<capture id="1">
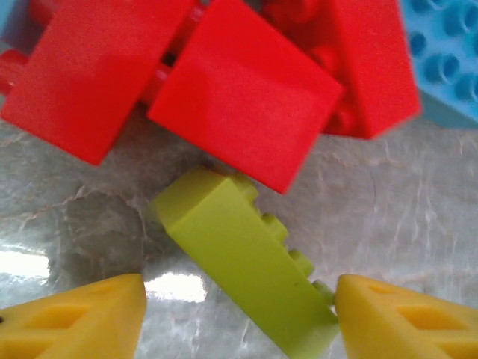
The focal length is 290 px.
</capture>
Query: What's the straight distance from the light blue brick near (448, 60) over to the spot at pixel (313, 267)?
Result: Taking depth into account, the light blue brick near (448, 60) and the spot at pixel (313, 267) are 0.082 m apart.
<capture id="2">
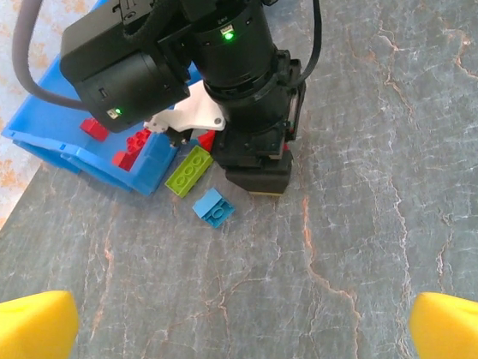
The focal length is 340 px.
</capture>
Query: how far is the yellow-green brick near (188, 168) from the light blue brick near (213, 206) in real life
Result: Between the light blue brick near (213, 206) and the yellow-green brick near (188, 168), the distance is 0.083 m.
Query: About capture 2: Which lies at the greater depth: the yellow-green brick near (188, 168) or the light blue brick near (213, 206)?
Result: Ranking the yellow-green brick near (188, 168) and the light blue brick near (213, 206) by depth, the farther comes out as the yellow-green brick.
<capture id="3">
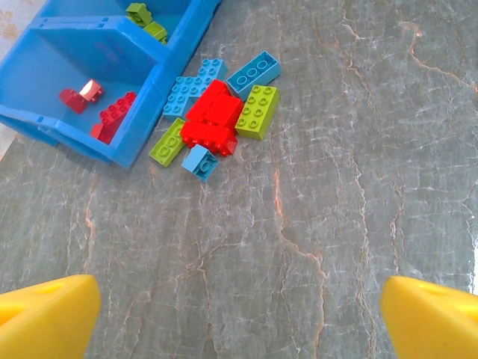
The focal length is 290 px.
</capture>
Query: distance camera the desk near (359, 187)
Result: The desk near (359, 187) appears at a camera distance of 0.291 m.
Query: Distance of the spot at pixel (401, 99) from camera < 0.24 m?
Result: No
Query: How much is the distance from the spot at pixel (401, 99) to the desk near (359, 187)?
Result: A straight line from the spot at pixel (401, 99) to the desk near (359, 187) would be 0.110 m long.
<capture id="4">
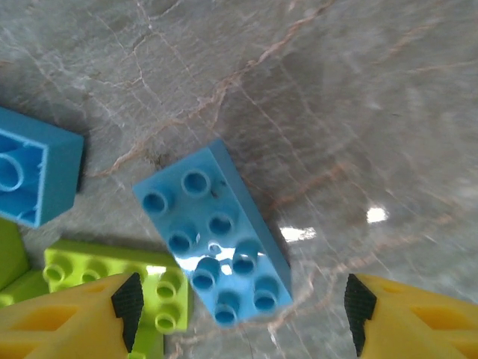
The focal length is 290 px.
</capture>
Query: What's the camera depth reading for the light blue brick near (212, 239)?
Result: The estimated depth of the light blue brick near (212, 239) from the camera is 0.101 m.
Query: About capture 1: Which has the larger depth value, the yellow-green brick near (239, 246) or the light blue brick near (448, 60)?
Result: Between the yellow-green brick near (239, 246) and the light blue brick near (448, 60), the more distant from the lens is the light blue brick.
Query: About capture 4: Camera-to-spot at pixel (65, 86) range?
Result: By my estimate, the spot at pixel (65, 86) is 0.111 m from the camera.
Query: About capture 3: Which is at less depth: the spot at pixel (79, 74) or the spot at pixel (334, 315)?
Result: Weighing the spot at pixel (79, 74) against the spot at pixel (334, 315) for camera distance, the nearer is the spot at pixel (334, 315).
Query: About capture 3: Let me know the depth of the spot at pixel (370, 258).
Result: The z-distance from the camera to the spot at pixel (370, 258) is 0.263 m.
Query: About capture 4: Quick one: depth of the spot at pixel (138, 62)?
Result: The range from the camera to the spot at pixel (138, 62) is 0.105 m.
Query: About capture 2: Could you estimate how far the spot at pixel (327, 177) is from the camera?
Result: From the lens, the spot at pixel (327, 177) is about 0.340 m away.
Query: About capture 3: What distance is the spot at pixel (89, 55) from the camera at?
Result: The spot at pixel (89, 55) sits 0.441 m from the camera.
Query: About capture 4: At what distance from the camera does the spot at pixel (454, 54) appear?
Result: The range from the camera to the spot at pixel (454, 54) is 0.093 m.
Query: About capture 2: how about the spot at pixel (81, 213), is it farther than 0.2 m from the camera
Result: Yes
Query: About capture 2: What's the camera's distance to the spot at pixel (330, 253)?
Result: The spot at pixel (330, 253) is at a depth of 0.303 m.
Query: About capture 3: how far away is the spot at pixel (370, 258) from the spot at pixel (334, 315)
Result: The segment joining the spot at pixel (334, 315) and the spot at pixel (370, 258) has a length of 0.060 m.
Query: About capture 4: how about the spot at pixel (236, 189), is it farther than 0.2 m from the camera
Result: No
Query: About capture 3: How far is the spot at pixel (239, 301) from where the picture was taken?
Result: Seen from the camera, the spot at pixel (239, 301) lies at a depth of 0.287 m.
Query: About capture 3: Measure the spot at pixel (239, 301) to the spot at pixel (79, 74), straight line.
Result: The actual distance between the spot at pixel (239, 301) and the spot at pixel (79, 74) is close to 0.471 m.
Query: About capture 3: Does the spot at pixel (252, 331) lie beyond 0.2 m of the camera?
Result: Yes
